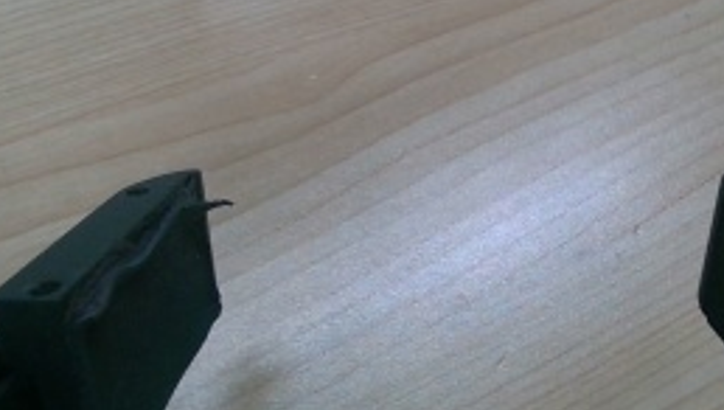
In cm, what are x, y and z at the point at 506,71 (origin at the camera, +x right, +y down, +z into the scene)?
(4.1, -3.8, 17.1)

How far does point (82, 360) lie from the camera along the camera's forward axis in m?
0.069

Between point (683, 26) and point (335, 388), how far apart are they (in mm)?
153

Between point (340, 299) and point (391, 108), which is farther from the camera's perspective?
point (391, 108)

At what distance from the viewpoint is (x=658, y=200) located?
0.152 meters

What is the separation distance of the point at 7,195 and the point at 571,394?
13.4 cm

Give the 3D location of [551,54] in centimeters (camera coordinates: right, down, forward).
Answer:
(5.6, -4.4, 17.5)

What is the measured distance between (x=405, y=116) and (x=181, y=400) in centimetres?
8.7

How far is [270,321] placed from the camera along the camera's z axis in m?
0.134

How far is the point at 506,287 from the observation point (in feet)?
0.456

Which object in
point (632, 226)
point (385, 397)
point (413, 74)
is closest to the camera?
point (385, 397)

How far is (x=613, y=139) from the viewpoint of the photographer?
0.528 ft

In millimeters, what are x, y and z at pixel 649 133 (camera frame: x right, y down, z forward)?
(80, -20, 162)

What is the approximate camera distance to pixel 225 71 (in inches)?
6.56

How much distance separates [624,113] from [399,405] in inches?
4.02

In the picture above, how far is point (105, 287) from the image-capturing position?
7.4 centimetres

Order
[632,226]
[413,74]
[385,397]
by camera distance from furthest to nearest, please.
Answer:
[413,74] > [632,226] > [385,397]

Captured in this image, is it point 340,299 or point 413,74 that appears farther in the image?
point 413,74

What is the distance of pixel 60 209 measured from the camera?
146 millimetres

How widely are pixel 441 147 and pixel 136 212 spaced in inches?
3.51

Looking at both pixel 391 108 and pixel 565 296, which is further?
pixel 391 108

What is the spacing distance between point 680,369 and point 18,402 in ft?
0.413

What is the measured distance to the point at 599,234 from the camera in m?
0.147
